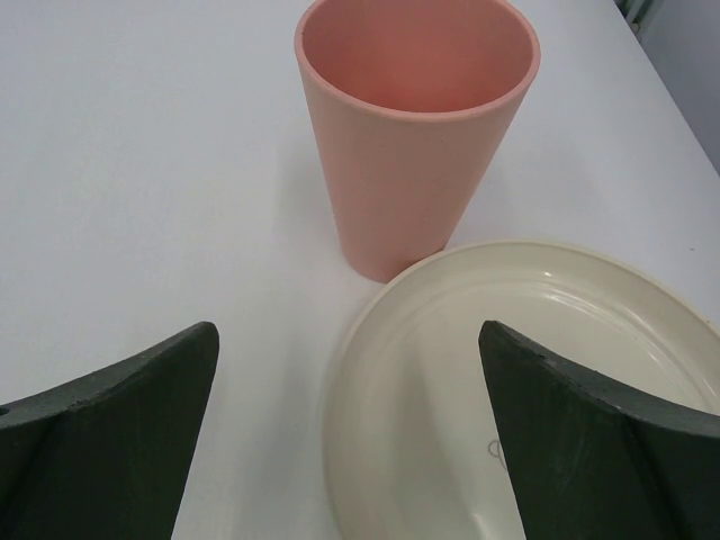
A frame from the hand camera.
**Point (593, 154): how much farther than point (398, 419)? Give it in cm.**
Point (593, 154) sits deeper in the scene than point (398, 419), by 9.8cm.

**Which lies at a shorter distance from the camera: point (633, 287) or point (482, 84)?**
Weighing point (633, 287) against point (482, 84) for camera distance, the nearer is point (482, 84).

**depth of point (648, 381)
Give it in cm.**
The range from the camera to point (648, 381) is 21.7cm.

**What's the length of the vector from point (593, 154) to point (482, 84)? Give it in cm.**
The 3D distance between point (593, 154) and point (482, 84) comes to 16.2cm.

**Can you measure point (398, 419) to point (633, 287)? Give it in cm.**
The Euclidean distance from point (398, 419) to point (633, 287) measures 14.2cm.

